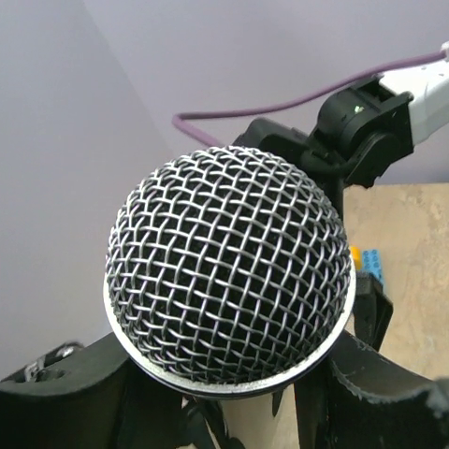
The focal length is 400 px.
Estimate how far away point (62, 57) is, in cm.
79.5
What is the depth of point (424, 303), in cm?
70.2
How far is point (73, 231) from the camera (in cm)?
81.3
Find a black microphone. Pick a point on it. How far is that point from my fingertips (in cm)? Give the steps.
Where the fingertips would meet: pixel (239, 294), depth ≈ 14.8 cm
Black microphone: pixel (229, 282), depth ≈ 7.4 cm
Forward = object depth - fingertip depth = 7.4 - 14.8 = -7.4 cm
Right of the fingertips ≈ 0.2 cm
Down from the fingertips ≈ -1.4 cm
Distance = √(forward² + right² + down²) = √((-7.4)² + 0.2² + (-1.4)²) = 7.5 cm
